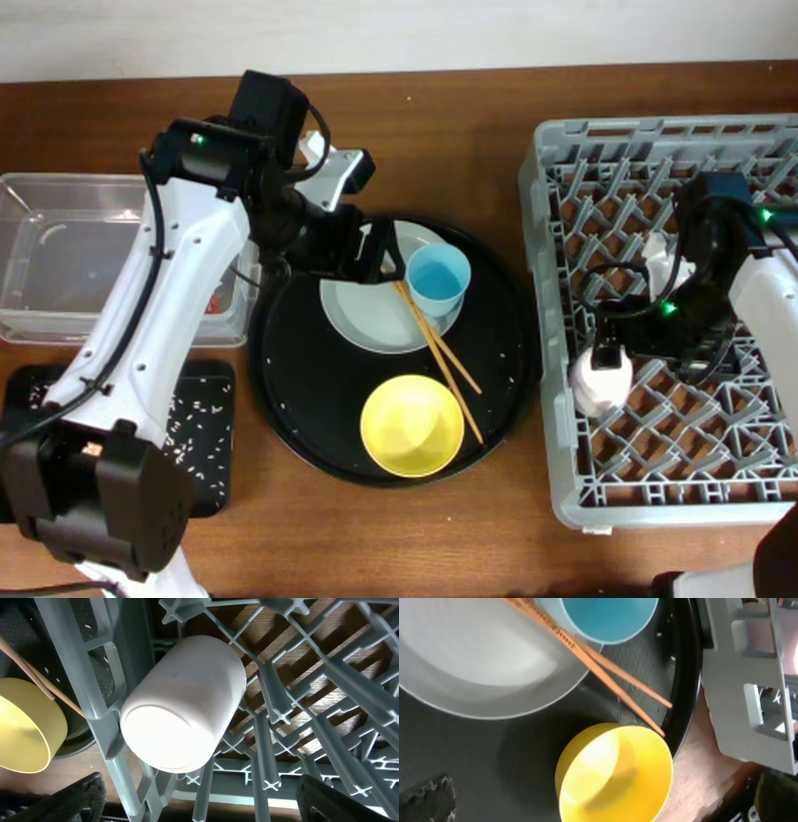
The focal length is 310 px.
how much further does the gripper need to advance to be level with the yellow bowl at column 612, row 783
A: 18 centimetres
B: 9 centimetres
C: 3 centimetres
D: 5 centimetres
A
Would the gripper still be short of the chopsticks at column 517, row 601 after advancing 28 centimetres in the direction it points?
A: No
B: Yes
A
Looking at the image, how far left or right of the fingertips is the chopsticks at column 517, row 601?
A: right: 7 centimetres
B: left: 7 centimetres
B
